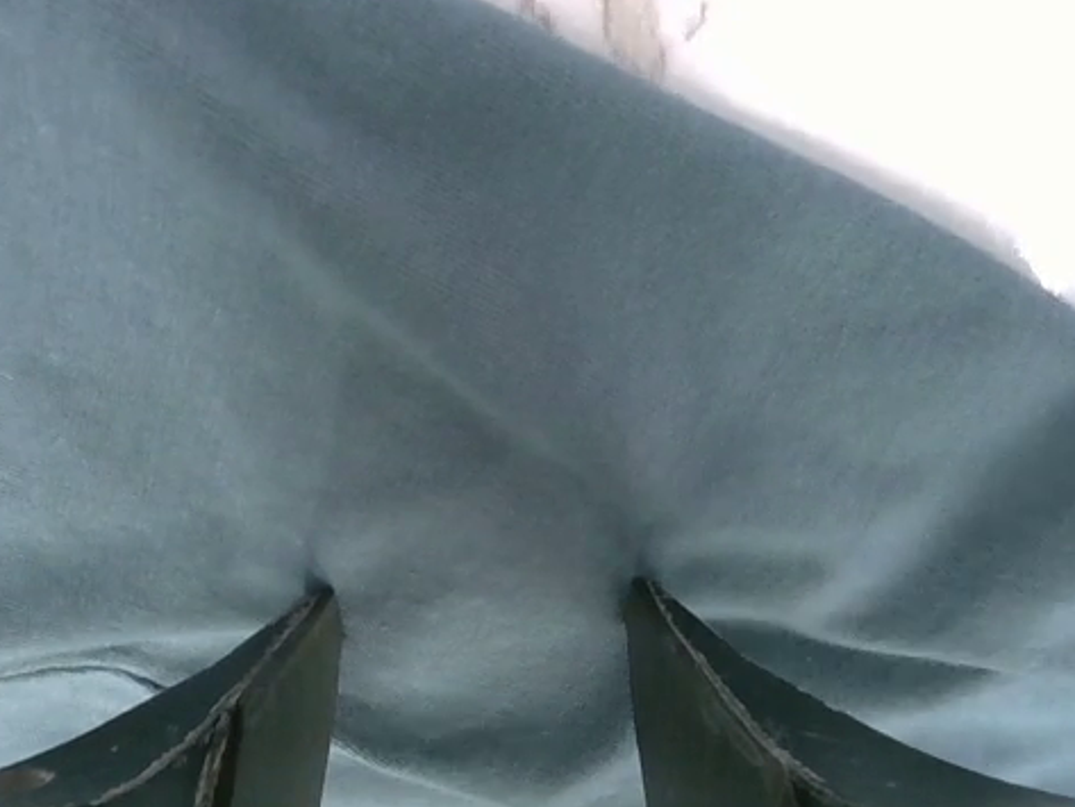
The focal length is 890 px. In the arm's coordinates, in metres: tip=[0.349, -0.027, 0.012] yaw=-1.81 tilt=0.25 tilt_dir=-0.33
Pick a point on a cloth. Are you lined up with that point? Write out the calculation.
Cloth: pixel (196, 283)
Where the gripper would land: (480, 600)
Offset right in the picture ≈ -0.036 m
Offset up in the picture ≈ 0.058 m
Picture right, in the arm's axes = (cos(yaw), sin(yaw)) = (cos(-1.81), sin(-1.81)) = (-0.237, -0.972)
Picture up, in the arm's axes = (-sin(yaw), cos(yaw)) = (0.972, -0.237)
Move = offset right * picture right + offset up * picture up = -0.036 * (-0.237, -0.972) + 0.058 * (0.972, -0.237) = (0.065, 0.021) m
Goal = tip + move = (0.349, -0.027) + (0.065, 0.021) = (0.414, -0.006) m
Distance to move = sqrt(0.065^2 + 0.021^2) = 0.068 m
Lined up (within 0.02 m)? 0.068 >= 0.02, so no
